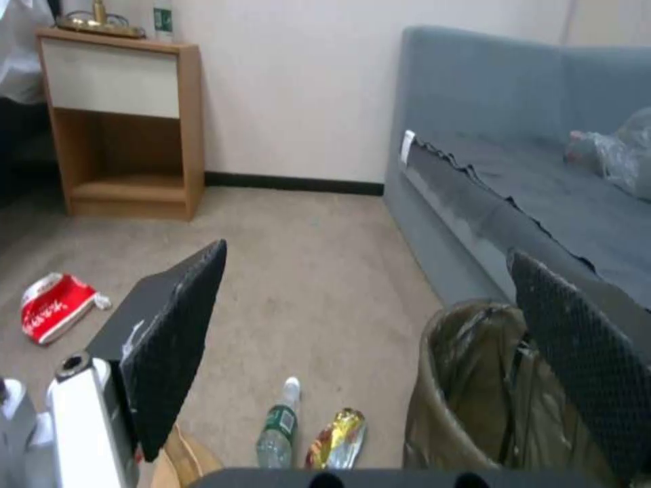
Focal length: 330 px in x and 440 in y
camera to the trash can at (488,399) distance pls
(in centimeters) around 49.2 cm
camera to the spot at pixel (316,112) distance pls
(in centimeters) around 142.5 cm
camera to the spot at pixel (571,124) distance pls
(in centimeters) around 124.1 cm
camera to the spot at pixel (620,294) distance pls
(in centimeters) around 43.2 cm
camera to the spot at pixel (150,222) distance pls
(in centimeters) around 112.2 cm
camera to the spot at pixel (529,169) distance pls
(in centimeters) around 92.9 cm
